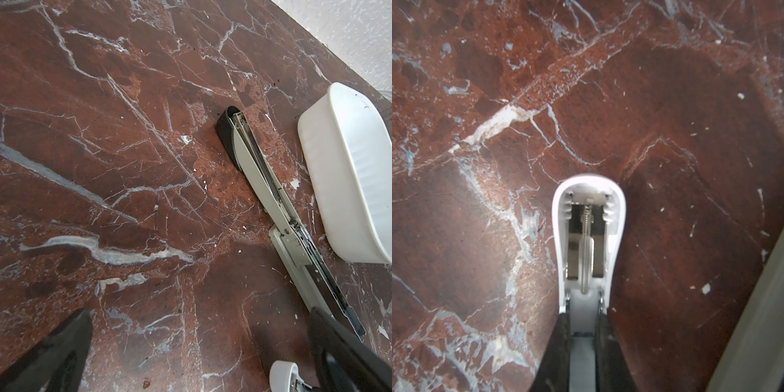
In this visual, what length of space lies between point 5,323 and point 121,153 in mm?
131

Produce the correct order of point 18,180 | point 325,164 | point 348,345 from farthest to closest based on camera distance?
point 325,164
point 18,180
point 348,345

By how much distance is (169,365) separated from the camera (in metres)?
0.17

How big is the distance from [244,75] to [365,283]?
1.130ft

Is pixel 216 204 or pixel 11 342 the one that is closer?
pixel 11 342

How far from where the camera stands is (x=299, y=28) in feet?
1.53

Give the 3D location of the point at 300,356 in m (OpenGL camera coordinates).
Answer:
(0.111, -0.159, -0.232)

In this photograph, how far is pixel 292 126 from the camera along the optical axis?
34.9 cm

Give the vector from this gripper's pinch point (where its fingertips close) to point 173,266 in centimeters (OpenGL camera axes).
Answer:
(-2.0, -0.6, -9.6)

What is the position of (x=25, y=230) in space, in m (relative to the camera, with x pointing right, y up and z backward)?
(-0.113, -0.021, -0.148)

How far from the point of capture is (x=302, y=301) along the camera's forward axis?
256 millimetres

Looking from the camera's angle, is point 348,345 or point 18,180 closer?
point 348,345

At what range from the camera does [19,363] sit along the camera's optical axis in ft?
0.22

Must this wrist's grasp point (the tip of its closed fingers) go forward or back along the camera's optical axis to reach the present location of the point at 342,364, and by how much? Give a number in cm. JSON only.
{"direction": "back", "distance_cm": 2.3}

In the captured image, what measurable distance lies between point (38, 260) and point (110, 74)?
6.43 inches

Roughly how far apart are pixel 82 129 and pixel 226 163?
149 millimetres

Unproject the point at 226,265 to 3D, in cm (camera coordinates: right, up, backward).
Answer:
(3.0, -6.4, -21.7)

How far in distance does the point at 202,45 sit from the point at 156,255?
0.26 meters

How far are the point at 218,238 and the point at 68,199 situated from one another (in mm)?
135

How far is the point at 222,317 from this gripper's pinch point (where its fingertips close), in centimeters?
12.0

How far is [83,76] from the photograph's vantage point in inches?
7.76

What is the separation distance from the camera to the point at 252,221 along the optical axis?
0.25m

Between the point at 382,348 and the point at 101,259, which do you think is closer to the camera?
the point at 101,259

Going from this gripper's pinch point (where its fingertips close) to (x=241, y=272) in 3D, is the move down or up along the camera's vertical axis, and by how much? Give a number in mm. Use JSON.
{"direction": "down", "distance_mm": 23}

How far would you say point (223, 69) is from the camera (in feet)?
0.98

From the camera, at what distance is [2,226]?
0.14m

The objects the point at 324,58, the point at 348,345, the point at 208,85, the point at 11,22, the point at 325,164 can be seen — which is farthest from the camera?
the point at 324,58
